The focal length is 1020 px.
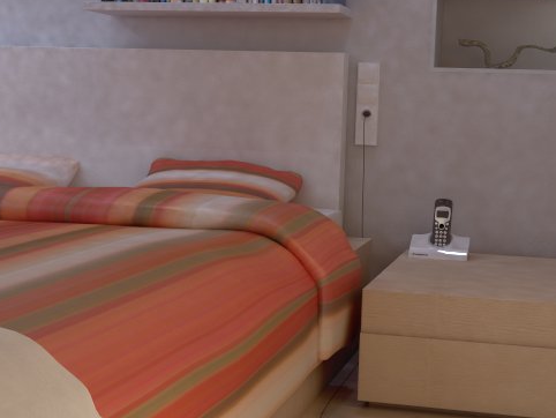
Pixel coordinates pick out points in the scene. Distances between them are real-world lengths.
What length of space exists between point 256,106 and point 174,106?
307 millimetres

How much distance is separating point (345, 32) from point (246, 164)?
1.91ft

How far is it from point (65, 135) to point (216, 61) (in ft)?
2.13

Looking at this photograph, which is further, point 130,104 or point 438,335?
point 130,104

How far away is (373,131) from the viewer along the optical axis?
11.9 ft

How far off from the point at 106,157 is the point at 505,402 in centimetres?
182

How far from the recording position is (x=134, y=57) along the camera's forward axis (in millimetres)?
3737

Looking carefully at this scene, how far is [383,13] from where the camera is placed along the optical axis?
3.59 meters

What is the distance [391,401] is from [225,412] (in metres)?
1.02

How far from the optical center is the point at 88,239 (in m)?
2.29

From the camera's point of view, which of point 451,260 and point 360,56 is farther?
point 360,56

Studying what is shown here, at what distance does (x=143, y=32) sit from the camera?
383 centimetres

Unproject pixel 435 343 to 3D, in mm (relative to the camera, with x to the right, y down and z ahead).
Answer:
(416, 355, 2679)

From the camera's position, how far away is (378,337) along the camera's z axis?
2719 mm

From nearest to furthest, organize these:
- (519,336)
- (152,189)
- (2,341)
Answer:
(2,341)
(519,336)
(152,189)

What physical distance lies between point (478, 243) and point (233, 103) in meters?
0.99

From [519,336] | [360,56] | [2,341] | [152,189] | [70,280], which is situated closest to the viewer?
[2,341]

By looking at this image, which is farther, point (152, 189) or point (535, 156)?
point (535, 156)

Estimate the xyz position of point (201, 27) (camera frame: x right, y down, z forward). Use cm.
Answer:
(-28, -66, 377)

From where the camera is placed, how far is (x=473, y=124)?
11.6 ft

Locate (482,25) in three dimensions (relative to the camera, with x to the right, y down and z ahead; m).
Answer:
(0.76, -0.68, 3.79)

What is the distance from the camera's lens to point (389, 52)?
3592mm

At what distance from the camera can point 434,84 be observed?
140 inches
